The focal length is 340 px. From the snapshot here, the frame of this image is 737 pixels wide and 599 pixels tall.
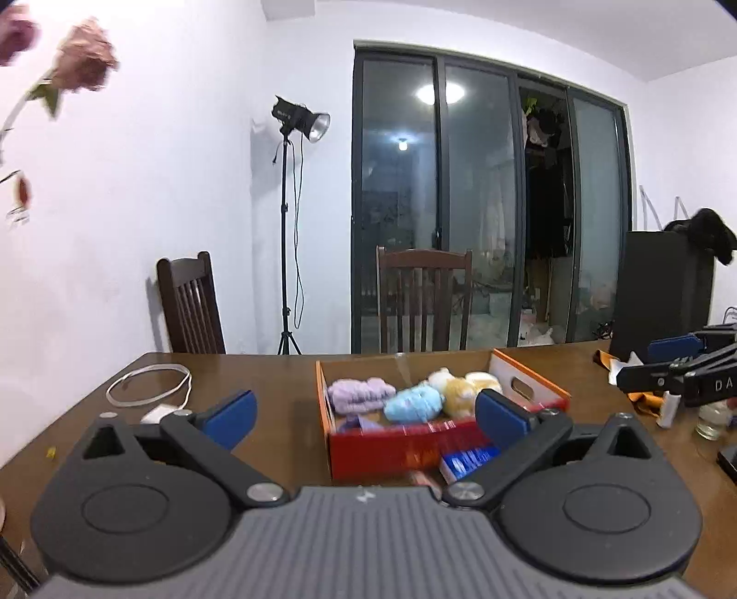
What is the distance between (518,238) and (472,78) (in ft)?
3.930

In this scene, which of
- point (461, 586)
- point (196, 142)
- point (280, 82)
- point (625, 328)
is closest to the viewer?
point (461, 586)

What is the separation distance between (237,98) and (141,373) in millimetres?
1437

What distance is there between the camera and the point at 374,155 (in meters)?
2.056

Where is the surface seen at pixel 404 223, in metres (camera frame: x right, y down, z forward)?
(0.243, -0.544, 2.167)

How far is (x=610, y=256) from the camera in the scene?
2262mm

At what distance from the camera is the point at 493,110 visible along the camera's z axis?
201.8cm

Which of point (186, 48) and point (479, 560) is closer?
point (479, 560)

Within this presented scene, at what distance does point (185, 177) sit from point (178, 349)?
57.5 cm

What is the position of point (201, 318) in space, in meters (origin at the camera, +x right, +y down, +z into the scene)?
(-0.547, 0.036, 1.049)

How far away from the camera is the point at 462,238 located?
2214mm

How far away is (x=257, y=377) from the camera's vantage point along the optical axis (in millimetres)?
653

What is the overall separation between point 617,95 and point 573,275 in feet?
5.513

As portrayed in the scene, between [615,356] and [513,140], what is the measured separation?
1937mm

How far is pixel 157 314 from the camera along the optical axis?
83.4 centimetres

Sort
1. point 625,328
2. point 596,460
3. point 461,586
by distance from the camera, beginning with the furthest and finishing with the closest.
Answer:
point 625,328 → point 596,460 → point 461,586

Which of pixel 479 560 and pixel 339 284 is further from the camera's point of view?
pixel 339 284

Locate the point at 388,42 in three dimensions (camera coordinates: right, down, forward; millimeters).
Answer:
(148, -1742, 1768)

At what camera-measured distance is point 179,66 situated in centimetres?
76.3

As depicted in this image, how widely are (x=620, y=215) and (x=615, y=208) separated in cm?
7.4

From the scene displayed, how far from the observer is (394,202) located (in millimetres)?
2136

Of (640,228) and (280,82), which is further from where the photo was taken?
(640,228)

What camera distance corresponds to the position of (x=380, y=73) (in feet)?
6.307
